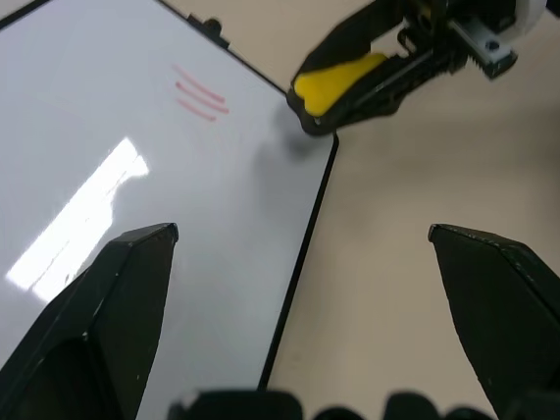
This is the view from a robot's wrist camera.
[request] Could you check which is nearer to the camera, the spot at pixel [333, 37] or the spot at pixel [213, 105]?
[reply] the spot at pixel [333, 37]
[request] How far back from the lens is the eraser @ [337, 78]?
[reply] 207 millimeters
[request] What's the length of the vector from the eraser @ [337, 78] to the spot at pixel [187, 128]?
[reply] 88 millimeters
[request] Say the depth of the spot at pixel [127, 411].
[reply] 68 millimeters
